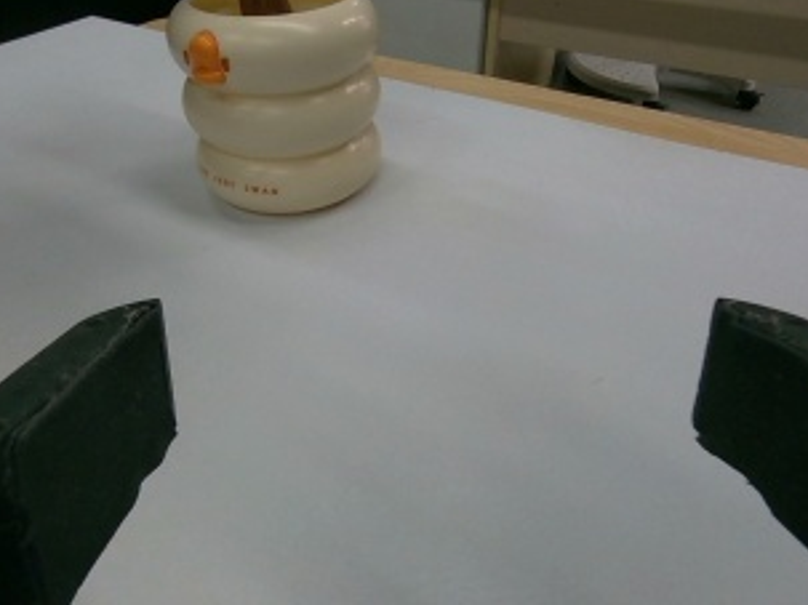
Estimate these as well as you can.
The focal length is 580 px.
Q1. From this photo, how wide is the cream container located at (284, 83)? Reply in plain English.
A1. 3.8 inches or so.

